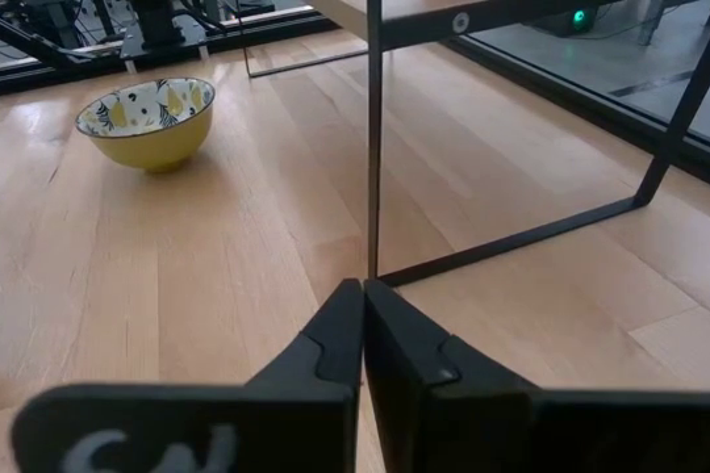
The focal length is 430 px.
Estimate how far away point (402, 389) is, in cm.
7.0
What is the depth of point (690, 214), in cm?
27.4
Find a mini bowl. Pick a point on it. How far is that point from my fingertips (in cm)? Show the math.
Where the fingertips would meet: pixel (364, 310), depth ≈ 10.9 cm
Mini bowl: pixel (166, 100), depth ≈ 42.0 cm
Ahead = object depth - fingertip depth = 42.0 - 10.9 = 31.1 cm
Right of the fingertips ≈ -16.7 cm
Down from the fingertips ≈ -15.5 cm
Straight-line distance = √(ahead² + right² + down²) = √(31.1² + (-16.7)² + (-15.5)²) = 38.6 cm
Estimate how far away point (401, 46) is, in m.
0.17
